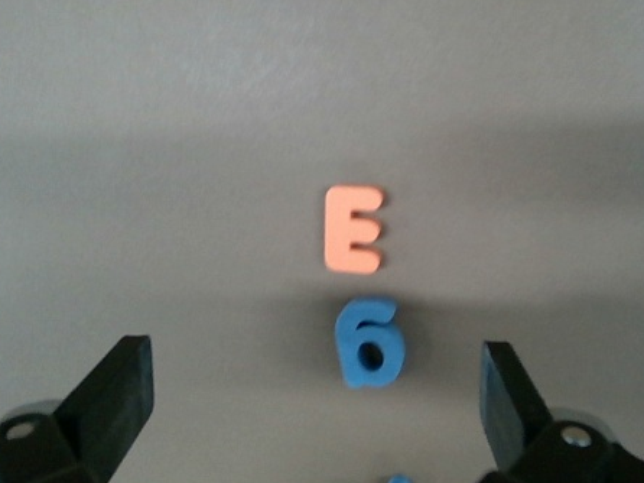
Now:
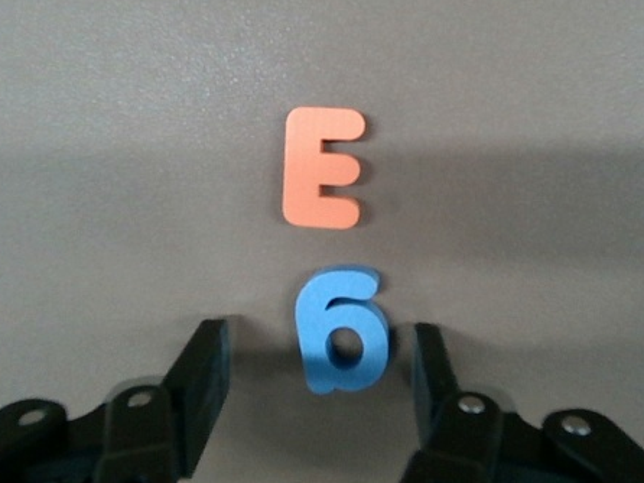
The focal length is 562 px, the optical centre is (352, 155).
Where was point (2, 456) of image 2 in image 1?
on the gripper
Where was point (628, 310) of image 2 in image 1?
[582, 331]
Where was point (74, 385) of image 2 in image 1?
[181, 378]
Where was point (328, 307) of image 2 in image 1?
[358, 328]
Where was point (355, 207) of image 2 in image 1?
[377, 257]
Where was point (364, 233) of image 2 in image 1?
[384, 273]
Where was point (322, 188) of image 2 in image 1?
[352, 245]
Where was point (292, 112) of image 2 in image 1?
[329, 190]
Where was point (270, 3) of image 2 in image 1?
[310, 107]
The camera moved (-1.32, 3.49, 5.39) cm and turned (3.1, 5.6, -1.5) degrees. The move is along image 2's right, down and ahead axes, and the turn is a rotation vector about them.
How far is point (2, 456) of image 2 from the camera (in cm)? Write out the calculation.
In image 1: it moves with the camera, so can't triangulate
Estimated depth ≈ 9.6 cm
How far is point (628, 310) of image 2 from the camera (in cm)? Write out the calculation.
In image 1: (582, 331)
Lens distortion: small
Corrected for the turn = (582, 331) rotated by (-3.1, -5.6, 1.5) degrees = (519, 364)
Shift in x = 519 - 628 = -109 px
Pixels from centre = 519 - 352 = 167 px
Depth = (focal length × move right - pixels from centre × move ahead) / shift = (562 × (-1.32) - 167 × 5.39) / (-109) = (-741.84 - 900.13) / (-109) = -1641.97 / (-109) = 15.1 cm
